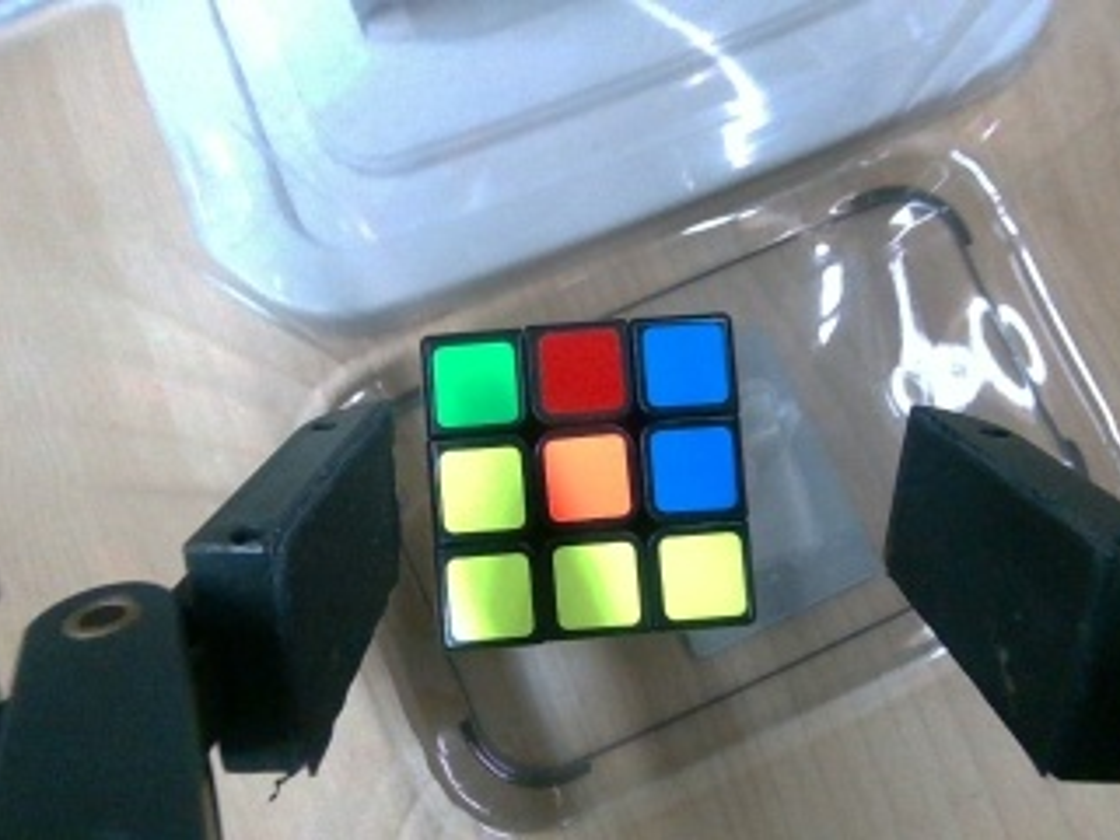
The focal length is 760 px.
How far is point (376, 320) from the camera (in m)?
0.199
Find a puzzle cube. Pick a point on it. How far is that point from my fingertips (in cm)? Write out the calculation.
Where the fingertips would meet: pixel (629, 463), depth ≈ 11.2 cm
Puzzle cube: pixel (586, 477), depth ≈ 12.9 cm
Forward = object depth - fingertip depth = 12.9 - 11.2 = 1.7 cm
Right of the fingertips ≈ -0.6 cm
Down from the fingertips ≈ 0.3 cm
Total distance = sqrt(forward^2 + right^2 + down^2) = sqrt(1.7^2 + (-0.6)^2 + 0.3^2) = 1.8 cm
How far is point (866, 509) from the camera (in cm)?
19.6
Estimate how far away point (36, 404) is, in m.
0.196
